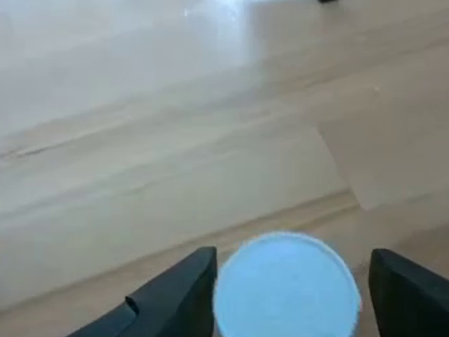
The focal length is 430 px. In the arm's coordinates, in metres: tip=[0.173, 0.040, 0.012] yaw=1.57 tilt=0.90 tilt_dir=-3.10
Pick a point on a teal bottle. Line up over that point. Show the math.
Teal bottle: at (286, 308)
Spot straight below the gripper: (300, 303)
Error right in the picture ≈ -0.004 m
Error up in the picture ≈ -0.020 m
Picture right, in the arm's axes = (cos(yaw), sin(yaw)) = (cos(1.57), sin(1.57)) = (0.001, 1.000)
Picture up, in the arm's axes = (-sin(yaw), cos(yaw)) = (-1.000, 0.001)
Move = error right · picture right + error up · picture up = -0.004 · (0.001, 1.000) + (-0.020) · (-1.000, 0.001) = (0.020, -0.004) m
Target = tip + move = (0.173, 0.040) + (0.020, -0.004) = (0.193, 0.036) m
Length of the move = √(0.020² + (-0.004)²) = 0.02040 m
Lined up to begin with (within 0.02 m)? 0.02040 ≥ 0.02, so no
